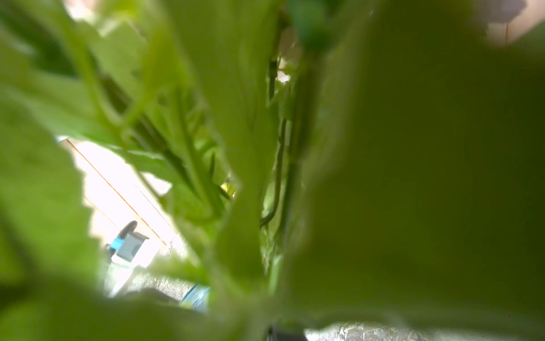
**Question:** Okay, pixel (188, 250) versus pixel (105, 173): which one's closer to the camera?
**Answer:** Pixel (188, 250), I think.

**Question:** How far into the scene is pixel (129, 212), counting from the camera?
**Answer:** About 645 millimetres from the camera.

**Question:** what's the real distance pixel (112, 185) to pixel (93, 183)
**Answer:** Straight line: 47 millimetres.

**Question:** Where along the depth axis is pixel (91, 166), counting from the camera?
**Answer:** Pixel (91, 166) sits about 579 millimetres away.

